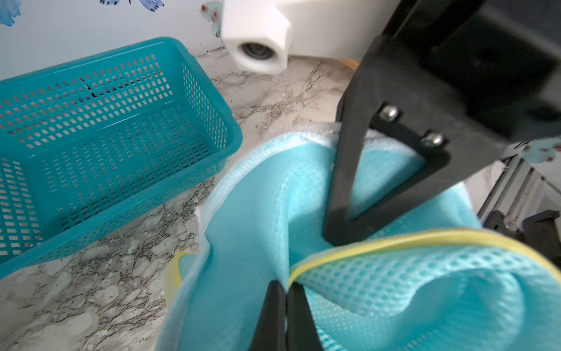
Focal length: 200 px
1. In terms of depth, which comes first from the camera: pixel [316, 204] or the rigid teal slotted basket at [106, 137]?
Pixel [316, 204]
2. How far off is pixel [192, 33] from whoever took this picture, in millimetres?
Approximately 467 millimetres
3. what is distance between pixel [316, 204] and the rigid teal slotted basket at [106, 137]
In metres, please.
Approximately 0.46 metres
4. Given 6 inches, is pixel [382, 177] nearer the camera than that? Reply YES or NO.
YES
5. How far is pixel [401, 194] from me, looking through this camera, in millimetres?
Approximately 86 millimetres
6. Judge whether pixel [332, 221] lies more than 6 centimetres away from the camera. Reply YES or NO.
YES
